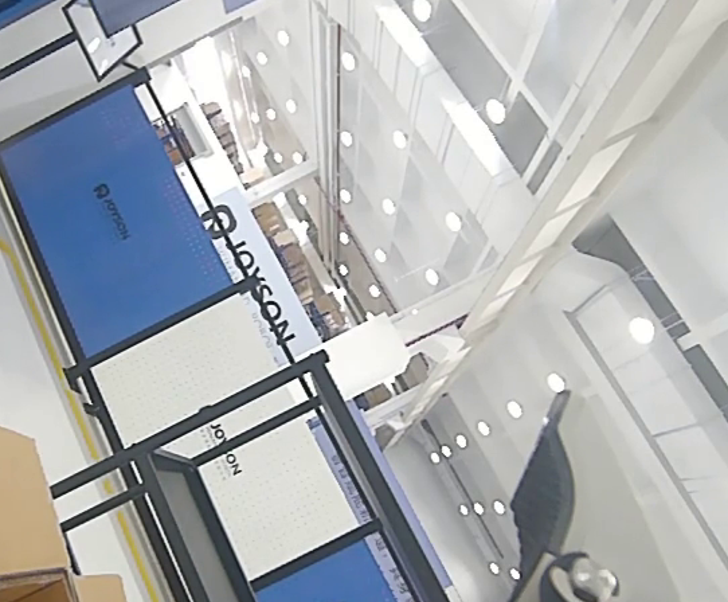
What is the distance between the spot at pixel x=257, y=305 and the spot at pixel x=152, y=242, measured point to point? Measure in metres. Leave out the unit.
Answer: 0.69
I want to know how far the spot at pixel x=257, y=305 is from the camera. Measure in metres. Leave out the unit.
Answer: 3.42
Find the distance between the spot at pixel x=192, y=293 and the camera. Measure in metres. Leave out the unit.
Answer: 3.39
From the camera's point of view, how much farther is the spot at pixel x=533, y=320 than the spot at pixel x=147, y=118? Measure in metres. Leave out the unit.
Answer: 2.65
